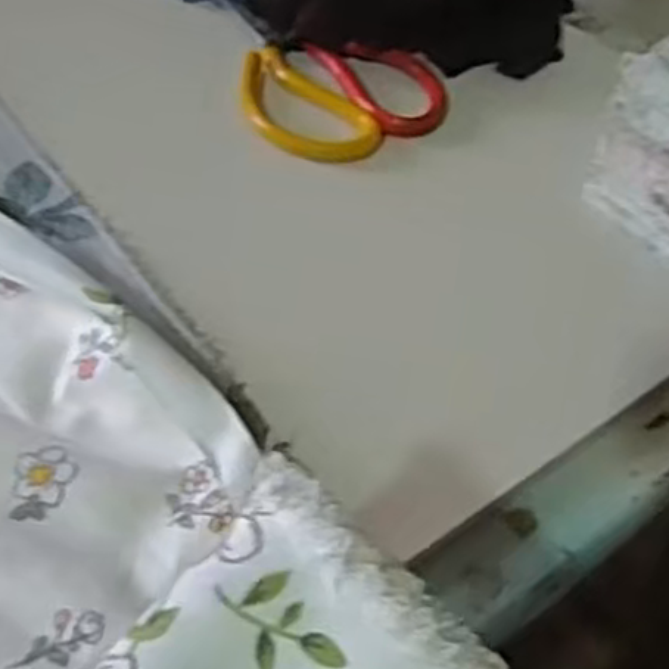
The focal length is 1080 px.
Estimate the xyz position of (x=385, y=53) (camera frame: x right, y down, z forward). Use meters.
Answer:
(0.028, -0.156, 0.592)

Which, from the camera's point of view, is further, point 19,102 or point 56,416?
point 19,102

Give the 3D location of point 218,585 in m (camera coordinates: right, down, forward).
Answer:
(-0.025, 0.054, 0.235)

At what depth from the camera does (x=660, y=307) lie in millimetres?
480

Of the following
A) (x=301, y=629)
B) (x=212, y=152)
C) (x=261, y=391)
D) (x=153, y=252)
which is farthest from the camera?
(x=212, y=152)

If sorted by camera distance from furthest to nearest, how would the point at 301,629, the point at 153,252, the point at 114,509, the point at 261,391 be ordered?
the point at 153,252 → the point at 261,391 → the point at 114,509 → the point at 301,629

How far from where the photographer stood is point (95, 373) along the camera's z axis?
41.4cm

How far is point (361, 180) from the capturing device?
1.742 feet

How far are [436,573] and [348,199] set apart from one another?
205 mm

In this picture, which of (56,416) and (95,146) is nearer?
(56,416)

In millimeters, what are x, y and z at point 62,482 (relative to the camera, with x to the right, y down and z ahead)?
(-95, 52, 385)

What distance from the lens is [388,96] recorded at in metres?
0.571

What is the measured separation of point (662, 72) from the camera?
0.477 m

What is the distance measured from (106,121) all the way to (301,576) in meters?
0.369

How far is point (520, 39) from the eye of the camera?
23.59 inches

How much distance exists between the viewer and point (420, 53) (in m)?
0.592

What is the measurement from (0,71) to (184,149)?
11.8 cm

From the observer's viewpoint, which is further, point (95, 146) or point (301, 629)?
point (95, 146)

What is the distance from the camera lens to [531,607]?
0.392 metres

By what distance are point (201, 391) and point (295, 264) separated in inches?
4.36

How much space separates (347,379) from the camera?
0.446m

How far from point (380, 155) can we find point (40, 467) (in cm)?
24.4

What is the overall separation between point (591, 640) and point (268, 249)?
2.296ft
